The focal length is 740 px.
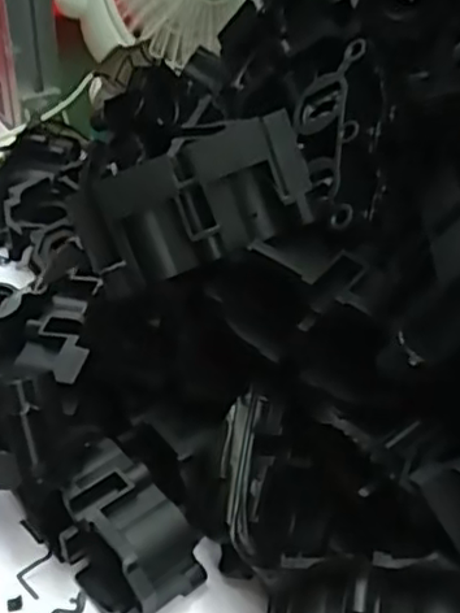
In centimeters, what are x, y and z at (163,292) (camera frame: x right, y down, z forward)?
(-3.1, -0.5, 34.2)

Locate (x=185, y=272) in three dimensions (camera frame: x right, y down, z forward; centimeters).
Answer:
(-2.1, -1.4, 33.4)

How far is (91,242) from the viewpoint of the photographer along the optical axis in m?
0.329

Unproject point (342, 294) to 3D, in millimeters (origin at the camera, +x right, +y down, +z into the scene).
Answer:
(46, -4, 307)

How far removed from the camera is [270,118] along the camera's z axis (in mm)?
332

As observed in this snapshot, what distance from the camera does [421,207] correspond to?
1.003ft

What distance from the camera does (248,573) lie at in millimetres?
342

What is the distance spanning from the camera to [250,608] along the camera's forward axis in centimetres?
34.3

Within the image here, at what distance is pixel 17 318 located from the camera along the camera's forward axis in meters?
0.424

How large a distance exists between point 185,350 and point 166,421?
0.042 m

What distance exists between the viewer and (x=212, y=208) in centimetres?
33.1

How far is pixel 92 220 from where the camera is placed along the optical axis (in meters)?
0.326

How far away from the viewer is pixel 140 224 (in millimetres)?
328
